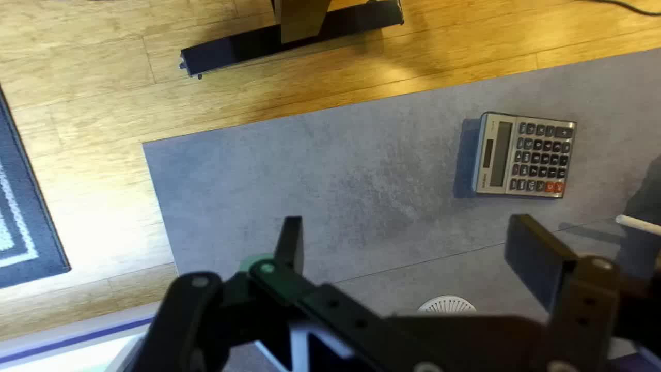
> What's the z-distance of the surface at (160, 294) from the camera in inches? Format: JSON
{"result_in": 48.6}
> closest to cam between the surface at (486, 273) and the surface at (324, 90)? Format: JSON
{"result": "surface at (486, 273)"}
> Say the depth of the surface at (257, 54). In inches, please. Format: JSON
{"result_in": 42.2}
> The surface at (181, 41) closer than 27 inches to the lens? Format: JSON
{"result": false}
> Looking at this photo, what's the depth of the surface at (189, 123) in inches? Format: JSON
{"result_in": 46.2}
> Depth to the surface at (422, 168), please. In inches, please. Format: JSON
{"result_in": 19.2}
